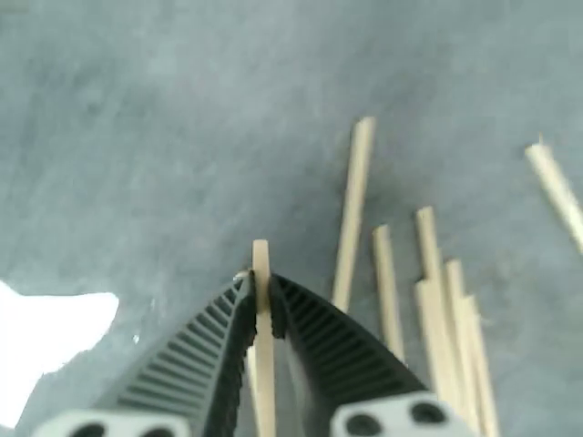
Find the distance between the surface at <88, 148> and the camera. Use cm.
Answer:
About 13.5 centimetres.
How far would I have to move to get from the surface at <60, 37> to the surface at <88, 148> in a straight line? Use cm.
Answer:
About 3.5 centimetres.
How far is it from the surface at <281, 46> over to the surface at <365, 257>? Use cm.
Answer:
About 7.9 centimetres.
What's the spatial distance between the surface at <78, 271> and the surface at <250, 164>? Use cm.
Answer:
About 6.9 centimetres.
How far back from the lens is the surface at <78, 271>? Use cm.
Answer:
About 14.1 centimetres.
